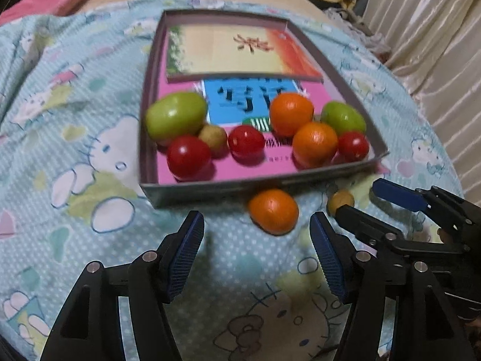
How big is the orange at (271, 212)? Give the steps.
Actual span ≈ 3.2 cm
Endpoints: (259, 227), (289, 194)
Apparent span = √((289 − 259)² + (227 − 194)²) = 45 px
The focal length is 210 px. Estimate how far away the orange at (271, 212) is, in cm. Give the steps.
Depth = focal length × actual span ÷ apparent span = 210 × 3.2 ÷ 45 = 14.9 cm
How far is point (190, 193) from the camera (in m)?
0.13
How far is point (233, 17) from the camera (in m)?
0.29
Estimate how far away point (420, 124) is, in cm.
31.8
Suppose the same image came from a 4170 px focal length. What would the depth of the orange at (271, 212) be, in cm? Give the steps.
Depth = focal length × actual span ÷ apparent span = 4170 × 3.2 ÷ 45 = 296.5 cm
